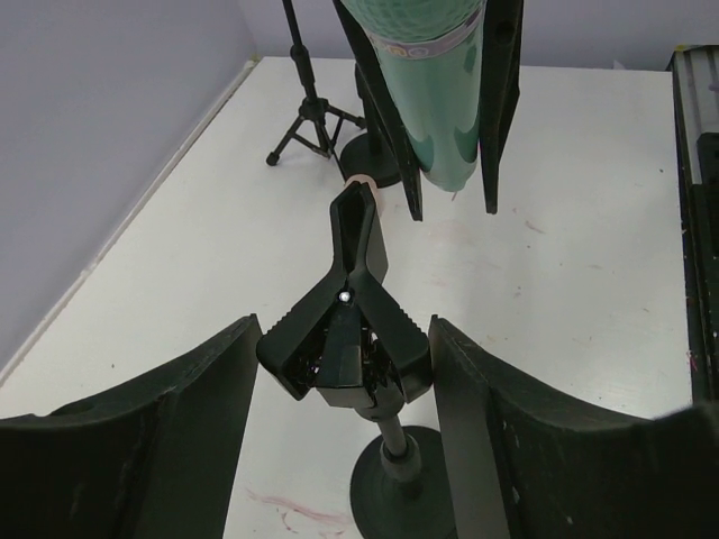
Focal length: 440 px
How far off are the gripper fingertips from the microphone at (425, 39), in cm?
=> Around 9.0 centimeters
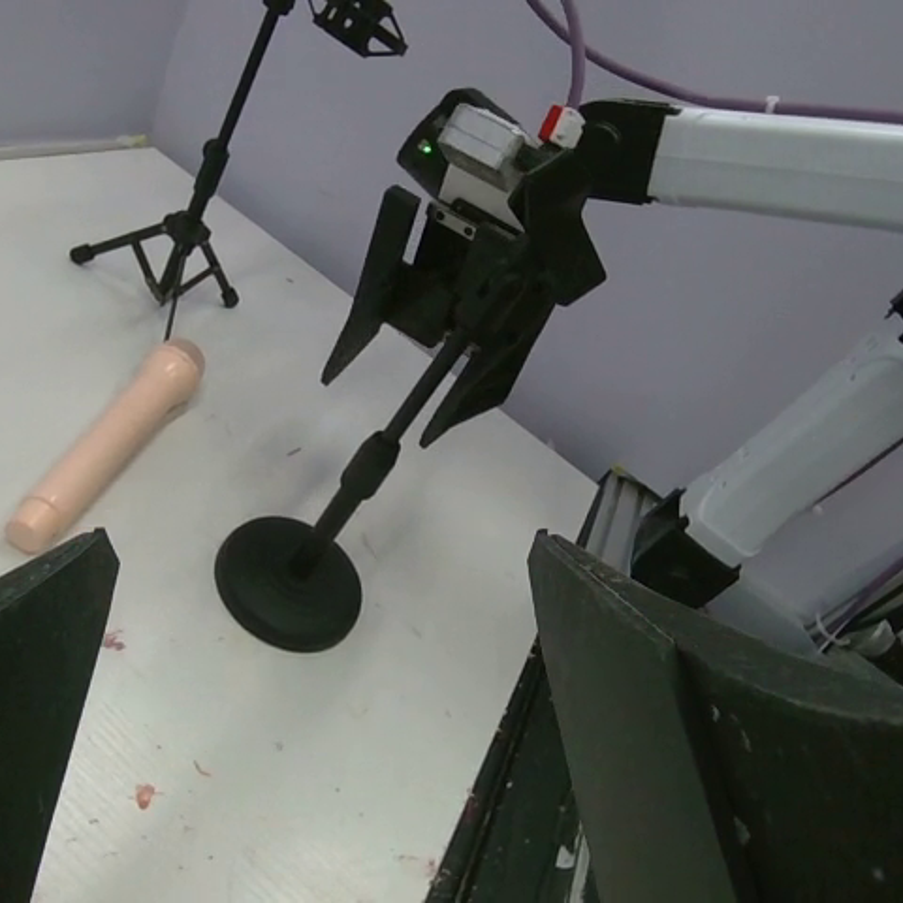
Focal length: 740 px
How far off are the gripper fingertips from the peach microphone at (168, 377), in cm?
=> Around 45.0 centimeters
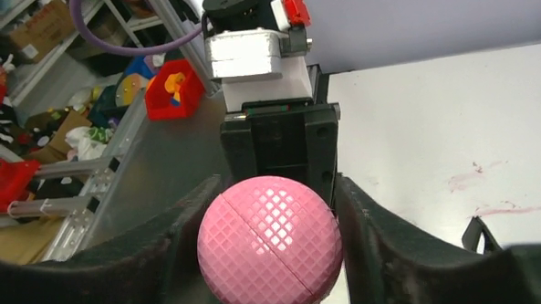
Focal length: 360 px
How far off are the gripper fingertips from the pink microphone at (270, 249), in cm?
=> Around 5.0 centimeters
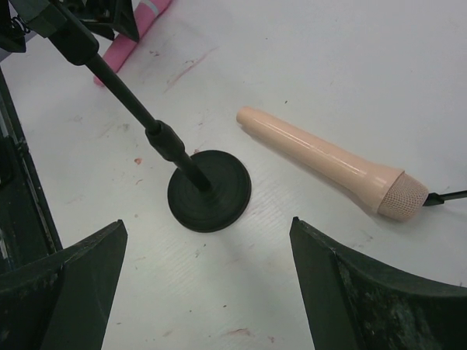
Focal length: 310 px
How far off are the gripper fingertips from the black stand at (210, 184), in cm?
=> Around 23.4 centimeters
